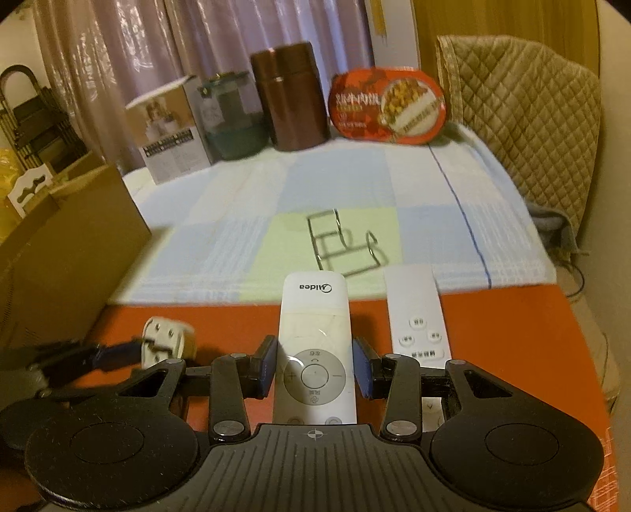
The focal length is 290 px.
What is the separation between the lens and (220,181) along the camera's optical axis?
467 mm

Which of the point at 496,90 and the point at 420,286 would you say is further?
the point at 496,90

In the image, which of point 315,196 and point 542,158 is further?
point 542,158

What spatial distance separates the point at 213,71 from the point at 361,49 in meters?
0.69

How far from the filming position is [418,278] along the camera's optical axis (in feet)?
0.73

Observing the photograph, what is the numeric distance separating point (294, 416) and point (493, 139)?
580mm

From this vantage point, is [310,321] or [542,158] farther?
[542,158]

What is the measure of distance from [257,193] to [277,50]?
25.0 cm

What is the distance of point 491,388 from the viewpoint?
69 mm

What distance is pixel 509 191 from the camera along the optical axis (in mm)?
323

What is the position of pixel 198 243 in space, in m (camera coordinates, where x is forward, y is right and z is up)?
(0.348, -0.144, 0.036)

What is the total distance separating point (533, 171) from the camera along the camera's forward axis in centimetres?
48.1

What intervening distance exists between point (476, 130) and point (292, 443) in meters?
0.59

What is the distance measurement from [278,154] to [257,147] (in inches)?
2.03

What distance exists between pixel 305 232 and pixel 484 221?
19.9 centimetres

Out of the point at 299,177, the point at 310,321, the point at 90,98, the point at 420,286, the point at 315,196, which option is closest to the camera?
the point at 310,321

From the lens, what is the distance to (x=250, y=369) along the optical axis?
100 millimetres

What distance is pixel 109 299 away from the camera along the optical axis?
30.7cm

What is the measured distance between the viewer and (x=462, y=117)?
44.1 cm

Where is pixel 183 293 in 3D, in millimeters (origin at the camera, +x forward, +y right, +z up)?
(290, -139, -22)

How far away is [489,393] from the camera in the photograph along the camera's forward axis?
69mm

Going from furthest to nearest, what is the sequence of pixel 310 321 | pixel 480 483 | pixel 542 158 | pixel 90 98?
pixel 90 98, pixel 542 158, pixel 310 321, pixel 480 483

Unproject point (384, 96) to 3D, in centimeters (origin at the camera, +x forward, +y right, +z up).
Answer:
(40.8, 11.3, 28.6)
